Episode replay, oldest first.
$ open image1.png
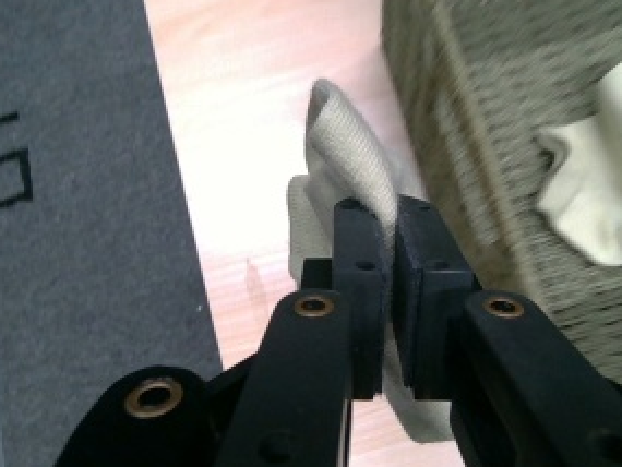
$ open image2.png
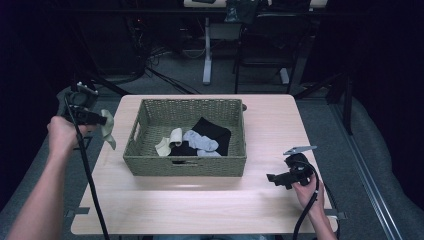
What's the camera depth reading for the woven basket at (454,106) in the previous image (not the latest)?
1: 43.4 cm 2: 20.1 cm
2
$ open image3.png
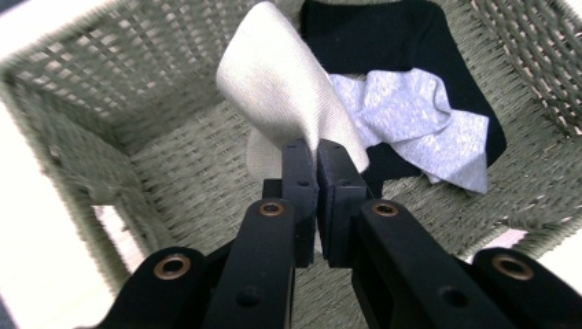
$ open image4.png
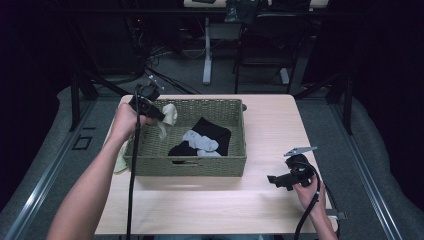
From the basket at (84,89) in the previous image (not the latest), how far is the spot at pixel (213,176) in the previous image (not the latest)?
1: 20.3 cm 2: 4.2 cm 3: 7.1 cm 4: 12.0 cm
4
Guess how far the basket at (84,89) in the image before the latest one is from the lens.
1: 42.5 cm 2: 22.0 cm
2
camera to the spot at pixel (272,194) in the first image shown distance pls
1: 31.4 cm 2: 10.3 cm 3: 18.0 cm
1
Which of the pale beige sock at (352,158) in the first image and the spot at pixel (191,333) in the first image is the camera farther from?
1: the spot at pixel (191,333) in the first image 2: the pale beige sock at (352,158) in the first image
1
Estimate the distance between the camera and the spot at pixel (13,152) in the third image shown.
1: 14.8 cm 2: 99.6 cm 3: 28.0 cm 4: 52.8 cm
3
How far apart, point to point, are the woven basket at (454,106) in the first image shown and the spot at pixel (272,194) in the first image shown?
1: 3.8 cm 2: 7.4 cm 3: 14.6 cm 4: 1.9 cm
3
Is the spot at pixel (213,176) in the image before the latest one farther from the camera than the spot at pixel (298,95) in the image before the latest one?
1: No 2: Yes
2
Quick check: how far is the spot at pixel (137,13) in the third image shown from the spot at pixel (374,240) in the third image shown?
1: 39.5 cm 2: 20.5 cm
2
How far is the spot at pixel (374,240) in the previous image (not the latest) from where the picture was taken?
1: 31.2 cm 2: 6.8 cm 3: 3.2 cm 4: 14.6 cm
2
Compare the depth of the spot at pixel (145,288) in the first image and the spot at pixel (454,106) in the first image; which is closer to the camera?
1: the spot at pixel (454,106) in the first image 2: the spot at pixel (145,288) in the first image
1
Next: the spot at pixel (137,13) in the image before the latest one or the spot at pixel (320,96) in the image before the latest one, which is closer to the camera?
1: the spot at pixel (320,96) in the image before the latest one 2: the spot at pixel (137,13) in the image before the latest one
1
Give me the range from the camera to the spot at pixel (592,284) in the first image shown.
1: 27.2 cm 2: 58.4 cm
1
